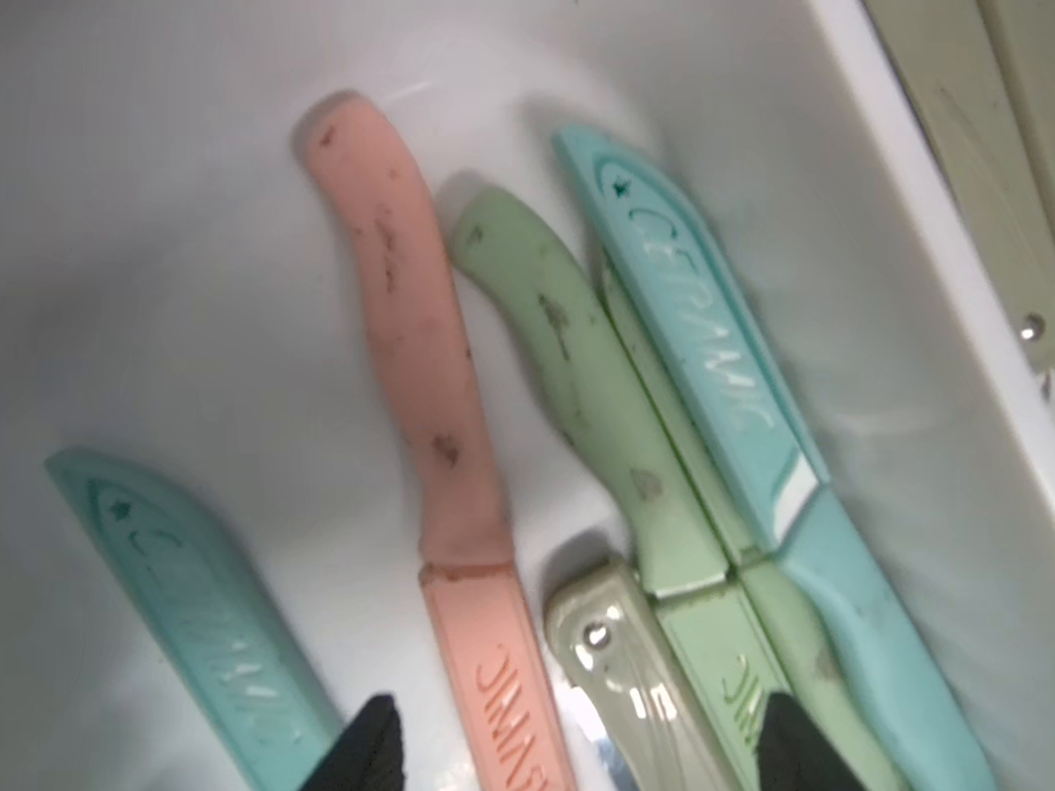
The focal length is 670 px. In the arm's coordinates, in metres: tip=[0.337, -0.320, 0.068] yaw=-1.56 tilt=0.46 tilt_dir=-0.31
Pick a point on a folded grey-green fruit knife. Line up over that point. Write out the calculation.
Folded grey-green fruit knife: at (645, 742)
Where the gripper would land: (544, 604)
Gap right in the picture: about 0.021 m
Gap up in the picture: about -0.028 m
Picture right, in the arm's axes = (cos(yaw), sin(yaw)) = (cos(-1.56), sin(-1.56)) = (0.011, -1.000)
Picture up, in the arm's axes = (-sin(yaw), cos(yaw)) = (1.000, 0.011)
Move = gap right * picture right + gap up * picture up = 0.021 * (0.011, -1.000) + (-0.028) * (1.000, 0.011) = (-0.028, -0.021) m
Goal = tip + move = (0.337, -0.320) + (-0.028, -0.021) = (0.309, -0.341) m
Length of the move = sqrt((-0.028)^2 + (-0.021)^2) = 0.035 m
Already lined up (within 0.02 m)? 0.035 >= 0.02, so no
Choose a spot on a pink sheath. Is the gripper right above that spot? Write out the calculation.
Pink sheath: at (518, 742)
Where the gripper would land: (544, 604)
Gap right in the picture: about -0.005 m
Gap up in the picture: about -0.026 m
Picture right, in the arm's axes = (cos(yaw), sin(yaw)) = (cos(-1.56), sin(-1.56)) = (0.011, -1.000)
Picture up, in the arm's axes = (-sin(yaw), cos(yaw)) = (1.000, 0.011)
Move = gap right * picture right + gap up * picture up = -0.005 * (0.011, -1.000) + (-0.026) * (1.000, 0.011) = (-0.026, 0.005) m
Goal = tip + move = (0.337, -0.320) + (-0.026, 0.005) = (0.311, -0.315) m
Length of the move = sqrt((-0.026)^2 + 0.005^2) = 0.026 m
Lined up (within 0.02 m)? 0.026 >= 0.02, so no
